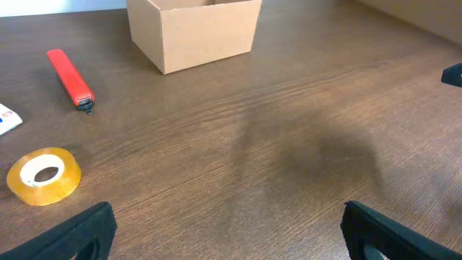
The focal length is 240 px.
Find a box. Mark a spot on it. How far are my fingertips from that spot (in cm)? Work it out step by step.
Where the fingertips would meet: pixel (229, 213), depth ≈ 9.5 cm
Box: pixel (190, 32), depth ≈ 35.8 cm
Ahead = object depth - fingertip depth = 35.8 - 9.5 = 26.3 cm
Right of the fingertips ≈ -6.2 cm
Down from the fingertips ≈ -18.4 cm
Straight-line distance = √(ahead² + right² + down²) = √(26.3² + (-6.2)² + (-18.4)²) = 32.7 cm
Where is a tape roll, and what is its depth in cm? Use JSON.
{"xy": [39, 193], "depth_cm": 20.9}
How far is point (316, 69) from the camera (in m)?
0.47
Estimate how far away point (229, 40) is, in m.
0.42
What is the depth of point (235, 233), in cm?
22.4
